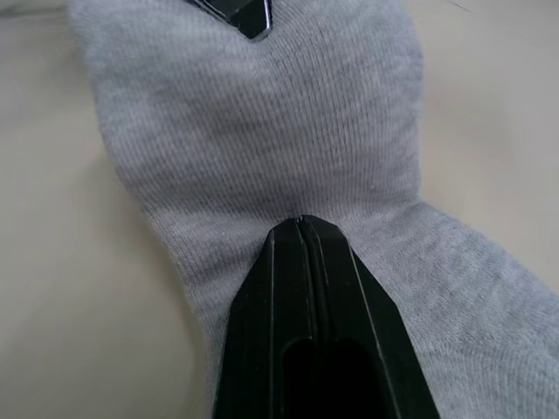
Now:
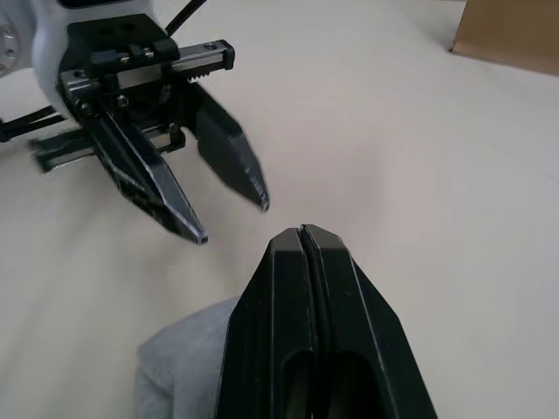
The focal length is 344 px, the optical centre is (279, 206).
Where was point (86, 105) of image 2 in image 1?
moved
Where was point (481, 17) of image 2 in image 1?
out of view
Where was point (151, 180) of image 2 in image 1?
moved
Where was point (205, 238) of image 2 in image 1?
moved
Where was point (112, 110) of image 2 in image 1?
moved
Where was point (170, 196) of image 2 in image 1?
moved
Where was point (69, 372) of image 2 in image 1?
[61, 305]
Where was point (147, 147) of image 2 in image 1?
moved
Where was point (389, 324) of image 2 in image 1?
on the gripper
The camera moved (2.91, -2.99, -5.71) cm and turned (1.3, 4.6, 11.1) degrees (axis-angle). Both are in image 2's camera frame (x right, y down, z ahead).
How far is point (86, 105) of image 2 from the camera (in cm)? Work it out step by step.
Same point in image 1: it moved, so can't triangulate
Depth by eye ≈ 13.4 cm
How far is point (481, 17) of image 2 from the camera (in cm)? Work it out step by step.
Same point in image 1: out of view, so can't triangulate
Depth by eye ≈ 37.1 cm
